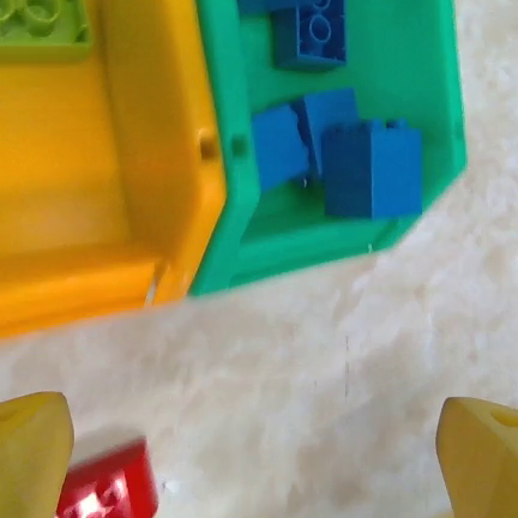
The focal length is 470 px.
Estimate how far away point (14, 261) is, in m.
0.182
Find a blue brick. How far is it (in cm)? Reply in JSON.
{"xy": [281, 152], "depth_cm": 21.1}
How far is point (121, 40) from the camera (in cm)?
17.8
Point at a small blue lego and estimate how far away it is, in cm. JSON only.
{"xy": [321, 110], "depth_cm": 22.0}
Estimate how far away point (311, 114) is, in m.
0.216
